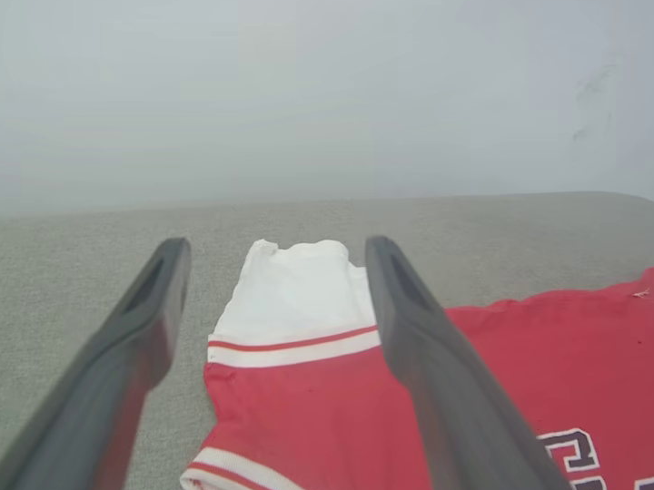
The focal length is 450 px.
1. From the viewpoint of this shot, is the spot at pixel (x=537, y=14) under 50 cm away?
no
2. Depth reading at the spot at pixel (x=385, y=488)? Answer in centimetres. Reply in plain English.
Around 23.0 cm.
3. Next: the spot at pixel (x=557, y=29) or the spot at pixel (x=449, y=352), which is closer to the camera? Reply in plain English.
Pretty sure it's the spot at pixel (x=449, y=352).
4. Estimate how far from the lens the spot at pixel (x=351, y=460) is. Answer in centimetres. Reply in plain English.
About 23.7 cm from the camera.
5. Hey, which is nearer the camera, the spot at pixel (x=390, y=448) or the spot at pixel (x=411, y=130)? Reply in plain English.
The spot at pixel (x=390, y=448) sits closer.
